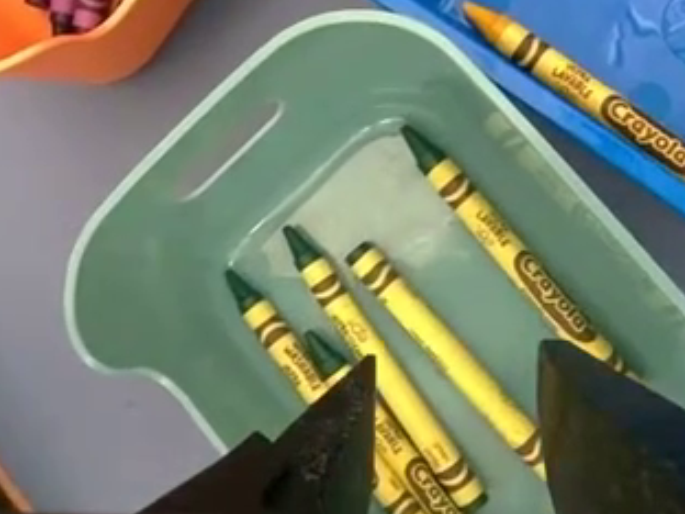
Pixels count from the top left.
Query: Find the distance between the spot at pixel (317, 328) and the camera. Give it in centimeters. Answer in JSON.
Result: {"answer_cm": 20.1}
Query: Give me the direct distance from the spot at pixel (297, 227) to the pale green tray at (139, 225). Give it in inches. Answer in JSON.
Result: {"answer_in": 2.0}
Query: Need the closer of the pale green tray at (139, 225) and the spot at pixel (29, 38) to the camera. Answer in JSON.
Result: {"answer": "pale green tray at (139, 225)"}
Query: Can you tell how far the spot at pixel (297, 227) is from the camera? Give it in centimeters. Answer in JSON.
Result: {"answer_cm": 20.1}
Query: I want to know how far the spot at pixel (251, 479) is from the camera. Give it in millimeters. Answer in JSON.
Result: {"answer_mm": 63}
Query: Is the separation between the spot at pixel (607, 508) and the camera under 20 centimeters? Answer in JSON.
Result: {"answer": true}
